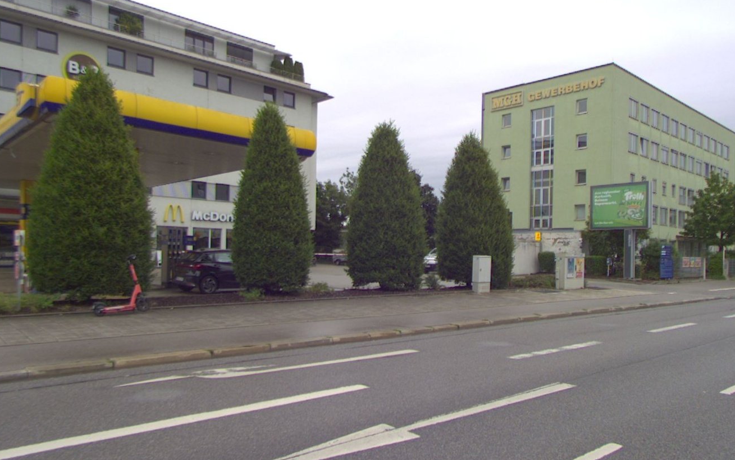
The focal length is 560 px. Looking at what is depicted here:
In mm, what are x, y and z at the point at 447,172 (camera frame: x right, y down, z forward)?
(3386, -2335, 23613)

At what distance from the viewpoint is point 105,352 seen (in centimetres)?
820

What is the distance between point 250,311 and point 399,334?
12.4ft

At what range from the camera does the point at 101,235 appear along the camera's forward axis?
12250mm

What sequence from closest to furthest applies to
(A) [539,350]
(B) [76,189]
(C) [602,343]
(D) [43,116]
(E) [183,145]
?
(A) [539,350], (C) [602,343], (B) [76,189], (D) [43,116], (E) [183,145]

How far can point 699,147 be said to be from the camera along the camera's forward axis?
67271 mm

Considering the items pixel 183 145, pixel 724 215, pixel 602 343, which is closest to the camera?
pixel 602 343

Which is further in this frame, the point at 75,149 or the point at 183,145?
the point at 183,145

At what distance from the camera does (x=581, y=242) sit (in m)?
39.6

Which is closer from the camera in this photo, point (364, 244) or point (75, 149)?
point (75, 149)

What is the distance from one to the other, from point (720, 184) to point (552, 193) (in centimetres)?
1679

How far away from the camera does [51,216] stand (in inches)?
483

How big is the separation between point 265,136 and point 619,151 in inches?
1766

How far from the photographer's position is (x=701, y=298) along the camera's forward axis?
2392 centimetres

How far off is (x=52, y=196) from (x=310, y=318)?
6.15 meters

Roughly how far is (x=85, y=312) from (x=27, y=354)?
13.3ft

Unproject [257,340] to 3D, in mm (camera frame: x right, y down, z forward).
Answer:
(-1906, 1847, 9631)

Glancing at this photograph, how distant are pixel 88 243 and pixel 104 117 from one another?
2.88 metres

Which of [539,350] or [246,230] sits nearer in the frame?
[539,350]

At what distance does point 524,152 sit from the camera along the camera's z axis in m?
58.6

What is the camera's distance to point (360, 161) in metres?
19.9

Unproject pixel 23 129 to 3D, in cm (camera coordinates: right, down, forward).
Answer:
(-1020, -285, 1676)

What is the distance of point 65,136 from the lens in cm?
1267
